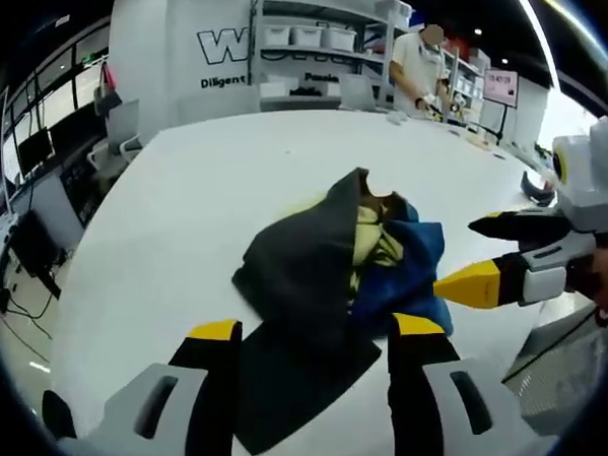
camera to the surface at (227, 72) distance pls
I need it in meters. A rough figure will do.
1.91 m
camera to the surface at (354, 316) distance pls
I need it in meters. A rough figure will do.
0.18 m
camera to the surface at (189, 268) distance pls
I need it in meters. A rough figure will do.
0.23 m
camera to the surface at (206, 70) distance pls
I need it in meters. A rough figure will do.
1.79 m
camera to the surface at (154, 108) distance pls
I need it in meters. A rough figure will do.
1.66 m
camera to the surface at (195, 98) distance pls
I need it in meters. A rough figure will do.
0.84 m
